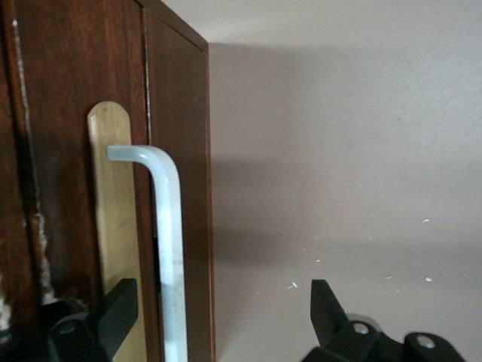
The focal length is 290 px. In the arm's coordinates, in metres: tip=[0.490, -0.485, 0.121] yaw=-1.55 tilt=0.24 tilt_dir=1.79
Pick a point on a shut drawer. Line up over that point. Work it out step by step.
Shut drawer: at (68, 188)
Going straight down, the gripper lands at: (262, 229)
Offset right in the image: about -0.053 m
Offset up in the image: about 0.067 m
Image right, in the arm's axes = (cos(yaw), sin(yaw)) = (cos(-1.55), sin(-1.55)) = (0.021, -1.000)
Image up, in the arm's axes = (-sin(yaw), cos(yaw)) = (1.000, 0.021)
Move = offset right * image right + offset up * image up = -0.053 * (0.021, -1.000) + 0.067 * (1.000, 0.021) = (0.066, 0.054) m
Target = tip + move = (0.490, -0.485) + (0.066, 0.054) = (0.556, -0.431) m
Length of the move = sqrt(0.066^2 + 0.054^2) = 0.085 m
Already lined up (within 0.02 m)? 0.085 >= 0.02, so no
